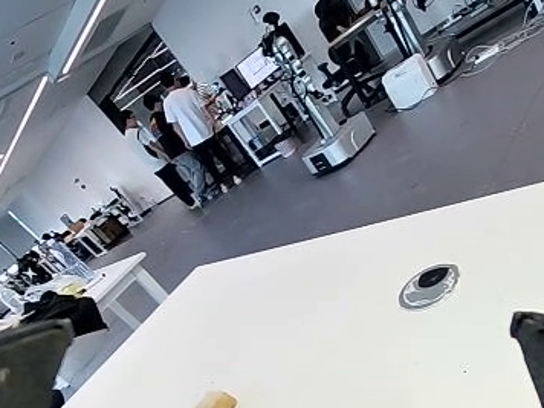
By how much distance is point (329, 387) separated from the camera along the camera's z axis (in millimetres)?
353

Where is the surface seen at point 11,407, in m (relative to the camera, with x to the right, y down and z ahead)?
(-0.041, 0.032, 0.072)

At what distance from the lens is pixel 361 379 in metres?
0.34

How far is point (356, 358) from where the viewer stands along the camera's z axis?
0.36 metres

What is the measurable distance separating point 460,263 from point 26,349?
35.5cm

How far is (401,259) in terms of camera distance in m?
0.44

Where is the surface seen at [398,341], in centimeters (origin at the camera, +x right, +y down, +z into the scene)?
(9.9, 10.7, 34.5)

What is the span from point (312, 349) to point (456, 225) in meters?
0.18

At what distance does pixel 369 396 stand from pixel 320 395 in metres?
0.05

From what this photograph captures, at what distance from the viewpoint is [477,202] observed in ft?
1.42

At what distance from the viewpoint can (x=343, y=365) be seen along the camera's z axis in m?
0.36

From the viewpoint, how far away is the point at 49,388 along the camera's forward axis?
0.08 meters

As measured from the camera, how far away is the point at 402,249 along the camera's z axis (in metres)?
0.45

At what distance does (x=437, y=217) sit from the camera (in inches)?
18.16

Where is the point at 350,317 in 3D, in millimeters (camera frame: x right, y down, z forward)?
(73, 105, 416)
